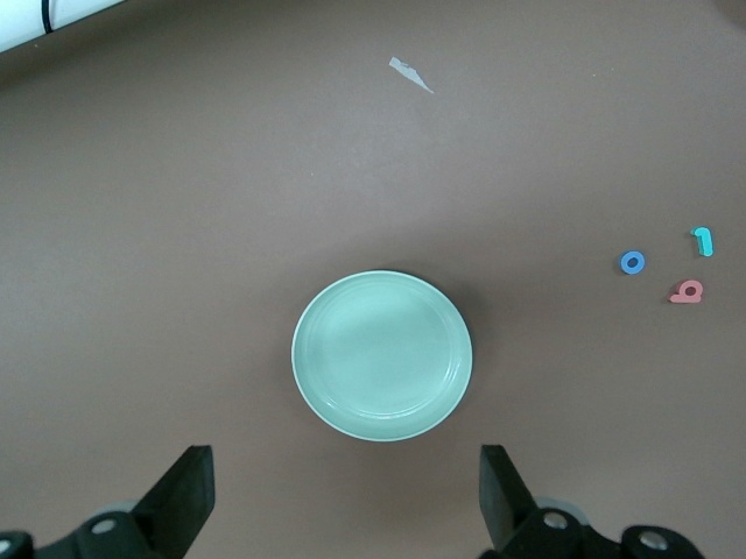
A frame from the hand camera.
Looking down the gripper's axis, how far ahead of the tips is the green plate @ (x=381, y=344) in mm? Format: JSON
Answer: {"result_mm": 341}
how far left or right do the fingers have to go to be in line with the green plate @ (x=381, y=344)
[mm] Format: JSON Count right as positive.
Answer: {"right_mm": 15}
